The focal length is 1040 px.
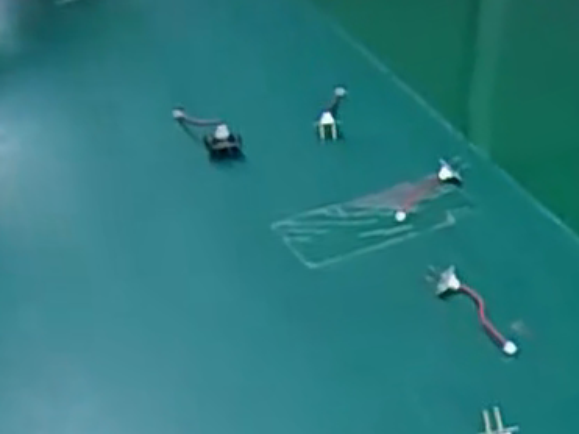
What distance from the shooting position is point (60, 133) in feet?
2.248

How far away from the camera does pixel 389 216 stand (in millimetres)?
559

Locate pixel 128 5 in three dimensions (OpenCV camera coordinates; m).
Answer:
(-0.134, -0.174, 0.868)

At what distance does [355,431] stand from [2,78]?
427 millimetres

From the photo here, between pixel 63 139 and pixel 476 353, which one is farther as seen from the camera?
pixel 63 139

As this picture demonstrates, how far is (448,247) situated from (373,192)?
62 mm

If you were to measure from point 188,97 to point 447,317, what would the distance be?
0.262m

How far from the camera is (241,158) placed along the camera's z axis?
0.628 metres

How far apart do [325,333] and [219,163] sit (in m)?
0.162

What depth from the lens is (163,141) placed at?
0.666m

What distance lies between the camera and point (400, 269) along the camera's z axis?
0.523 metres

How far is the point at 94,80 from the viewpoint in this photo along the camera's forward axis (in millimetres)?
726

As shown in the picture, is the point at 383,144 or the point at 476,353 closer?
the point at 476,353

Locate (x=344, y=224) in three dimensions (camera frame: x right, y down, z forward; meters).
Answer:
(0.028, 0.004, 0.560)

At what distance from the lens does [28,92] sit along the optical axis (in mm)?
724

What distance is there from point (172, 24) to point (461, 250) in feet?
1.180

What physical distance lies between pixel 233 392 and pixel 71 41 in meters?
0.432

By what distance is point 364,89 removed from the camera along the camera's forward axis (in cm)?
70.4

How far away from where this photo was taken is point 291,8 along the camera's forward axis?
0.805m

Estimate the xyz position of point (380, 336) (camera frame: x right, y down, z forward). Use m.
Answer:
(0.042, 0.056, 0.494)
